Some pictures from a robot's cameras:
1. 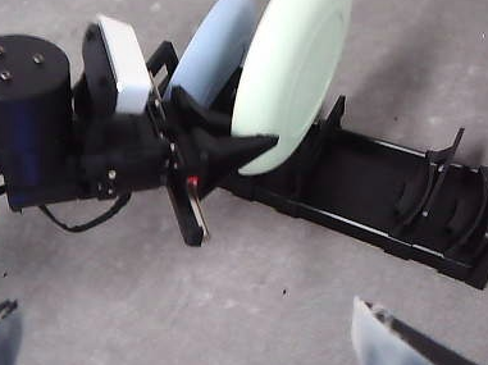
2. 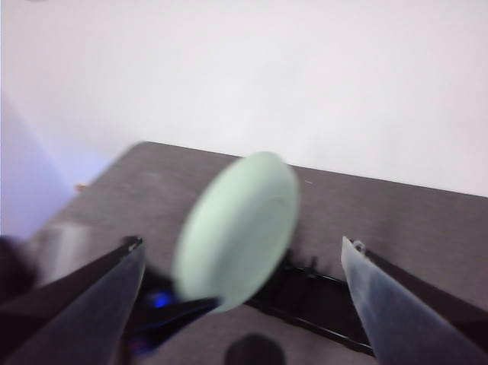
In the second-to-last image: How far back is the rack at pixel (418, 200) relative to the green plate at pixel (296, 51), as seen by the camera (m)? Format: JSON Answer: {"result_m": 0.161}
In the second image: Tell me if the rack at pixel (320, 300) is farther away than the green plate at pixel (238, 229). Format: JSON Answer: {"result": true}
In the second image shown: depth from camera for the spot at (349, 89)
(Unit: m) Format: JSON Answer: {"result_m": 0.775}
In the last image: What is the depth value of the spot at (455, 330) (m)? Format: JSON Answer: {"result_m": 0.075}
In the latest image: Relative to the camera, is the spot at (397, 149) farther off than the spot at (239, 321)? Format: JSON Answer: {"result": true}
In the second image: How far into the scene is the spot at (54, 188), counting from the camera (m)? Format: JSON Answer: {"result_m": 1.645}
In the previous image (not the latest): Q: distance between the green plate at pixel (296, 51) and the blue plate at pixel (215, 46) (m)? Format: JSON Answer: {"result_m": 0.112}
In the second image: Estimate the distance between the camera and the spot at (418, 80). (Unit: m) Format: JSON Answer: {"result_m": 0.699}
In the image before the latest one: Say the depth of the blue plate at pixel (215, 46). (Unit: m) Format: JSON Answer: {"result_m": 0.502}
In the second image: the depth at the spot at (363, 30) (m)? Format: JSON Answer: {"result_m": 0.683}
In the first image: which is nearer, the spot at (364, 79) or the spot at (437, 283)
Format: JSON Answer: {"result": "spot at (437, 283)"}
